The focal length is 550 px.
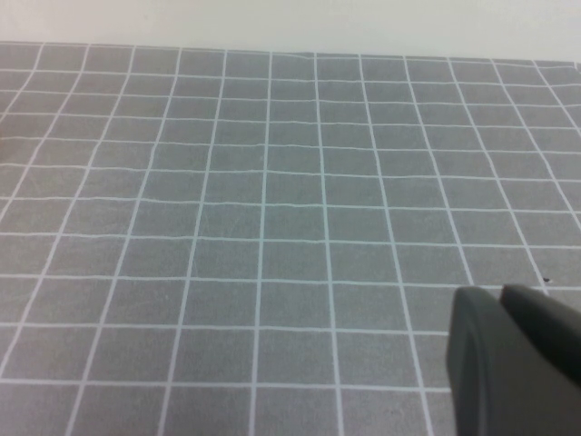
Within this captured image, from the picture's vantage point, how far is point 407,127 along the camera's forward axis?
0.462 m

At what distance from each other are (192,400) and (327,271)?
11.4 cm

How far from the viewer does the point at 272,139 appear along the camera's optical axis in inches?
17.27

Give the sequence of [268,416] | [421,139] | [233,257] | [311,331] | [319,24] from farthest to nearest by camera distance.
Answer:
[319,24] > [421,139] > [233,257] > [311,331] > [268,416]

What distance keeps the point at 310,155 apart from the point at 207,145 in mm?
80

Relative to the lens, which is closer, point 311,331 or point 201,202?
point 311,331

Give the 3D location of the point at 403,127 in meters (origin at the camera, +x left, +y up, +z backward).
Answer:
(-0.101, 0.081, -0.462)

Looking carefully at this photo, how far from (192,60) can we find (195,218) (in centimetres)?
23.1

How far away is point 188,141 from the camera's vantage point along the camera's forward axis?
431 millimetres

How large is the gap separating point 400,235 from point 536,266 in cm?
8.4

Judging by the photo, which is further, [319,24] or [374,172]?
[319,24]

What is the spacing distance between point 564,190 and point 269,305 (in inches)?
9.75

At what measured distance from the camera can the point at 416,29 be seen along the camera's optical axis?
0.544 meters

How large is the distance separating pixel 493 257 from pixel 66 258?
262mm

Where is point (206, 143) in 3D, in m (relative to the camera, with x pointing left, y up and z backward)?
(0.060, 0.064, -0.431)

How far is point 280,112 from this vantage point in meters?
0.471

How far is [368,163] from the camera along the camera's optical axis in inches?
16.51

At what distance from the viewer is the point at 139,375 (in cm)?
26.8

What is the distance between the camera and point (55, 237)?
1.121ft

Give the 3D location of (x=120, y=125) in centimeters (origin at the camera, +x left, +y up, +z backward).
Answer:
(13.1, 7.9, -44.3)

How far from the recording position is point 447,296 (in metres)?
0.322

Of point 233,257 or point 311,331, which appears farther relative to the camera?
point 233,257

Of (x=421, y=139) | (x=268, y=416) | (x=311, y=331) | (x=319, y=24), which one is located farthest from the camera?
(x=319, y=24)
